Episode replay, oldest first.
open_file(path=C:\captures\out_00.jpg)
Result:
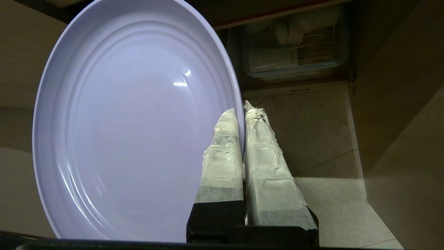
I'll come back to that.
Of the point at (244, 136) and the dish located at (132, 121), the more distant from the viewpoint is the dish located at (132, 121).
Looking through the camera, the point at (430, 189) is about 315 mm away.
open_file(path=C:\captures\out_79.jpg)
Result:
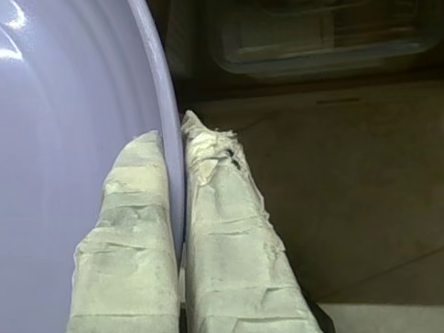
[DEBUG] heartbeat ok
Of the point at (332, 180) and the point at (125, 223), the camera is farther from the point at (332, 180).
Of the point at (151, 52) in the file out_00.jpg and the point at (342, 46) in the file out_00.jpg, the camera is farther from the point at (342, 46) in the file out_00.jpg.
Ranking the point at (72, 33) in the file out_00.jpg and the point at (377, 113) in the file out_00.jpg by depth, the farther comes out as the point at (377, 113) in the file out_00.jpg.
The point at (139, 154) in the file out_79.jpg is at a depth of 114 mm.
